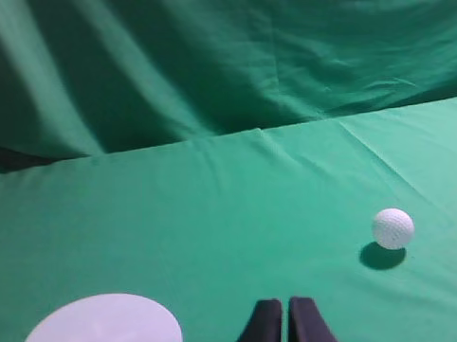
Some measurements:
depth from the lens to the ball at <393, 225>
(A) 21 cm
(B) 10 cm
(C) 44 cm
C
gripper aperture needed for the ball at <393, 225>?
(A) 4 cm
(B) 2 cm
A
